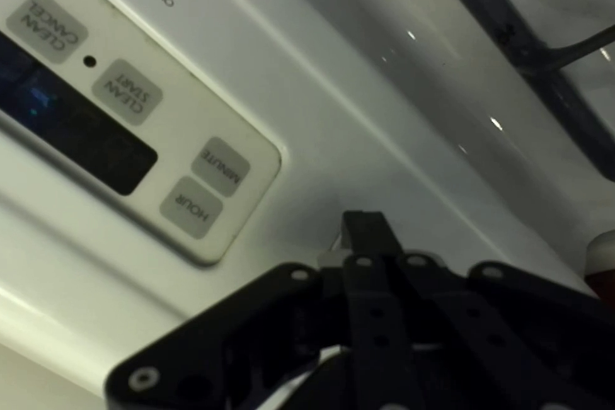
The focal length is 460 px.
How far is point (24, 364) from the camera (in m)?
0.191
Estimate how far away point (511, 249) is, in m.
0.232
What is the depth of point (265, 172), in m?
0.173
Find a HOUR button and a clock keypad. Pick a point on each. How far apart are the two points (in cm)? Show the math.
HOUR button: at (191, 207), depth ~ 15.9 cm
Clock keypad: at (220, 167), depth ~ 16.5 cm
Gap in the image plane ~ 1.7 cm
Depth gap = 16.5 - 15.9 = 0.6 cm
Straight-line distance = sqrt(gap in the image plane**2 + depth gap**2) = sqrt(1.7**2 + 0.6**2) = 1.8 cm
